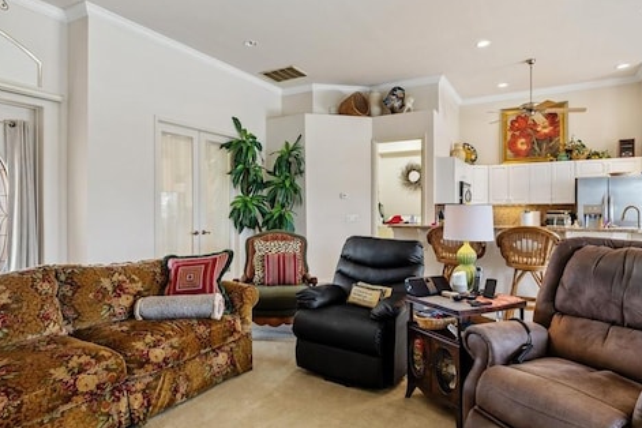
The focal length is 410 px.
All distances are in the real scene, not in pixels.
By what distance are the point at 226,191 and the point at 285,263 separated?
72.2 inches

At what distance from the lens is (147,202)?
4268 mm

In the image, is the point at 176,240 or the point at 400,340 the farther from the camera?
the point at 176,240

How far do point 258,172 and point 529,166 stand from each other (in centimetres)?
428

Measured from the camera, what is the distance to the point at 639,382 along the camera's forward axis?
1.76 metres

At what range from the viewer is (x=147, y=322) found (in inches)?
105

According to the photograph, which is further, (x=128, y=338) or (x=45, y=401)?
(x=128, y=338)

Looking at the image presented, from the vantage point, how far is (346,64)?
5.31 m

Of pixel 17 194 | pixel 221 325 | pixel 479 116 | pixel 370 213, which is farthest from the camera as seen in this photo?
pixel 479 116

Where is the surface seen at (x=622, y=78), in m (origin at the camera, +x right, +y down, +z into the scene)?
(4.43, -2.00, 6.02)

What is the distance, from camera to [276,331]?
4.09 meters

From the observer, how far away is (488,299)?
2.46 metres

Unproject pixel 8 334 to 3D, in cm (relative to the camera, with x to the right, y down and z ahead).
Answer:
(-170, 65, 221)

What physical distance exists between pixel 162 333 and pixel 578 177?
19.8 feet

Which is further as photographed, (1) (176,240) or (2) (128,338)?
(1) (176,240)

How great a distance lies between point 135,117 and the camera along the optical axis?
13.6 ft

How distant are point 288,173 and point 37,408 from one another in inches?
168

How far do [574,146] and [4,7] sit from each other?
713cm

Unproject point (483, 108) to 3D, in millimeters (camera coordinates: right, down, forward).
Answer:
(2789, -1823, 7022)

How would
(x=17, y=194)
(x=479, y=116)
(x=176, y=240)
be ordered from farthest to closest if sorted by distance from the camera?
(x=479, y=116) → (x=176, y=240) → (x=17, y=194)

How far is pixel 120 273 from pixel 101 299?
237mm

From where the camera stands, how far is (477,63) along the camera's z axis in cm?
529

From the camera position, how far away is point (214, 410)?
2480 mm
